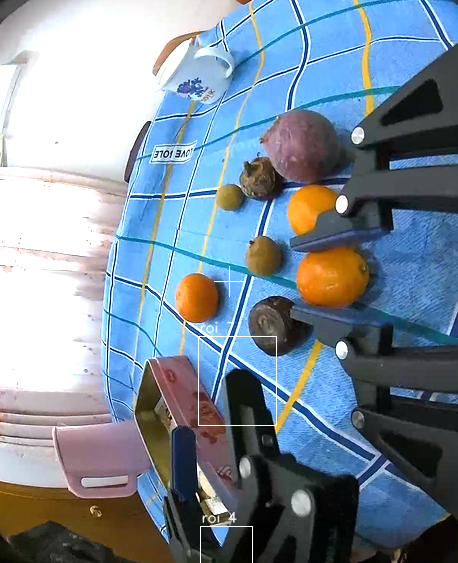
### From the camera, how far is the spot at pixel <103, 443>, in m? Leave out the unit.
0.350

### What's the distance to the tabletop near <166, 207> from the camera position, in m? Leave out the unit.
0.349

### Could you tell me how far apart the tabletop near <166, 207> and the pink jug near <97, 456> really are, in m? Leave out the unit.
0.517

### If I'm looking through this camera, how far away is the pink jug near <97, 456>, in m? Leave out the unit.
0.324

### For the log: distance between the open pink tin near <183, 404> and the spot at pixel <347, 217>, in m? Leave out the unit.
0.212

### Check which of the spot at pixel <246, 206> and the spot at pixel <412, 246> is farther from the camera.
spot at pixel <246, 206>

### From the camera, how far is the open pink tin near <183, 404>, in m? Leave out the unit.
0.203

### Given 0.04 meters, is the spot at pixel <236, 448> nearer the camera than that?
No

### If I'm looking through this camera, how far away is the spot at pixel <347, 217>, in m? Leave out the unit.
0.073

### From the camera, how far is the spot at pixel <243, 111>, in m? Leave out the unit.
0.218

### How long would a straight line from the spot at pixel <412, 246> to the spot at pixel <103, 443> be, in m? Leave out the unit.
0.576

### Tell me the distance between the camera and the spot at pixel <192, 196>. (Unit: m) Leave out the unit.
0.287

